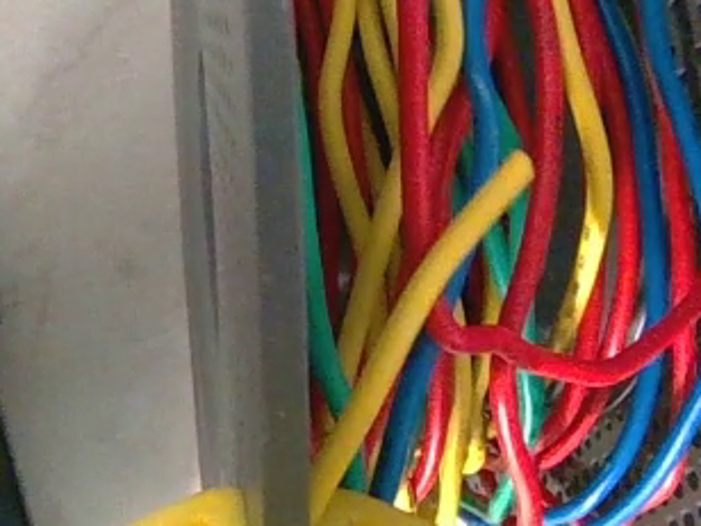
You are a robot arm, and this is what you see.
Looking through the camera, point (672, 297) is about 13.5 centimetres away.
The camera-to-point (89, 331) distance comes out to 24.8 centimetres.
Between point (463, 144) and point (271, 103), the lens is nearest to point (271, 103).
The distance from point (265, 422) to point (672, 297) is 8.7 centimetres.
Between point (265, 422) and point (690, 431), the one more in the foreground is point (265, 422).
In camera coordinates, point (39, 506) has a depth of 24.5 centimetres.
